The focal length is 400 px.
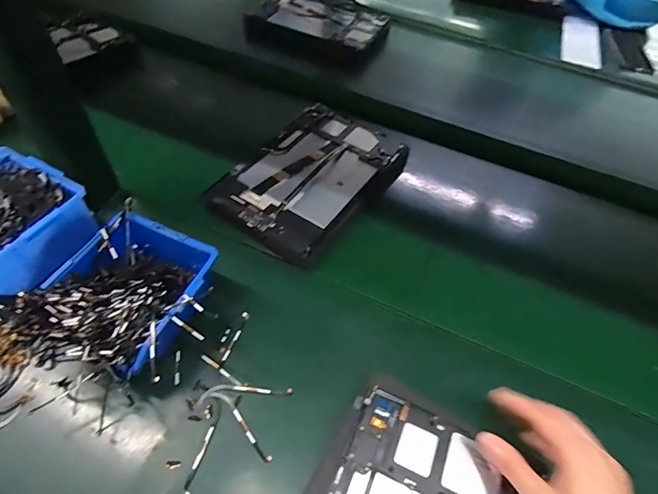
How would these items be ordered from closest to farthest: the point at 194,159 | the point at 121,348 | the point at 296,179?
the point at 121,348
the point at 296,179
the point at 194,159

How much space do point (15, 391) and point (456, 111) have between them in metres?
0.958

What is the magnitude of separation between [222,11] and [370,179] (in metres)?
1.105

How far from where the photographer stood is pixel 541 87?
0.955 metres

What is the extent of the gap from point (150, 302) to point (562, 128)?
1.057 metres

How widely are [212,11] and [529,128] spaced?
3.387 feet

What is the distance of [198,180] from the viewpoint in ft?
1.956

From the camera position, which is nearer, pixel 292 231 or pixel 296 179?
pixel 292 231

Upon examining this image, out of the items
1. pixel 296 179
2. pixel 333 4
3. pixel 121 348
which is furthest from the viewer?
pixel 333 4

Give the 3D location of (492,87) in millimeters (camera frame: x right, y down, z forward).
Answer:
(386, -378, 944)

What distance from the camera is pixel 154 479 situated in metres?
0.317

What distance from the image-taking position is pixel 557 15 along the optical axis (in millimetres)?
873

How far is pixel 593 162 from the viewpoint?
1050 millimetres

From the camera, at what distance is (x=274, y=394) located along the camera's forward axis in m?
0.360

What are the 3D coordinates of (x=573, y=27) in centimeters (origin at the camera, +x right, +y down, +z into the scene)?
(50.8, -45.7, 82.7)

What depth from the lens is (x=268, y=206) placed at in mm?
463

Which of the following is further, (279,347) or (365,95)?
(365,95)

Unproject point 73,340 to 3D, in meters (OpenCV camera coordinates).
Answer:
(-0.205, 0.075, 0.325)

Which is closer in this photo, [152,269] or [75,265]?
[75,265]

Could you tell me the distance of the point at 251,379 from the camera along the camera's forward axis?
36.5 centimetres

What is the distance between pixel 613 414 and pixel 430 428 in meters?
0.198

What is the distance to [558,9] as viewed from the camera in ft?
2.844

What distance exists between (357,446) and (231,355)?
0.140 metres
